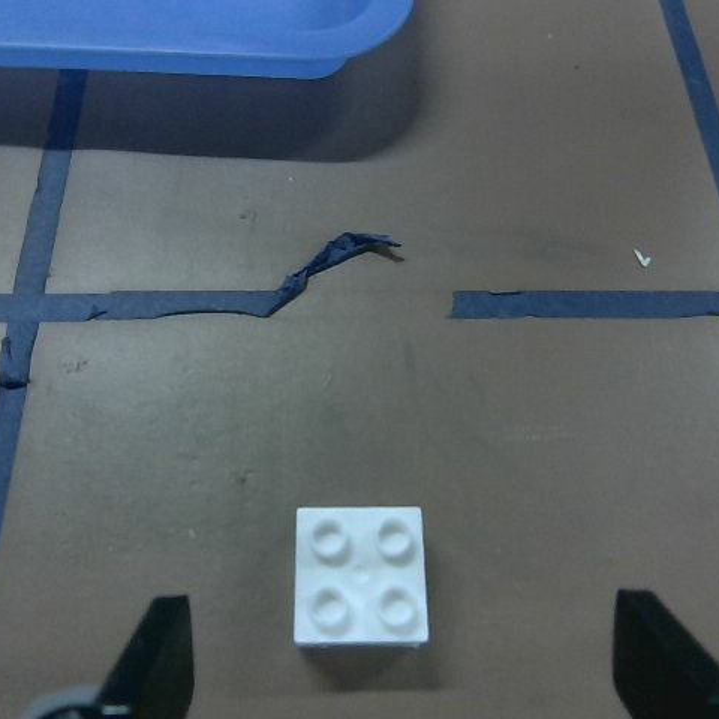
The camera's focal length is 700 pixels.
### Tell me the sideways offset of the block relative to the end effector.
Left 0.9 cm

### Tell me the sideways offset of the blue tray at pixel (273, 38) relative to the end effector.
Left 3.7 cm

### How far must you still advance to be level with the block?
About 1.3 cm

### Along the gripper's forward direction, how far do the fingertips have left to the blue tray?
About 8.7 cm

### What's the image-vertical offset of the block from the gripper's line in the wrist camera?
Up 0.8 cm

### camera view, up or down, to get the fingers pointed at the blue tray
Up

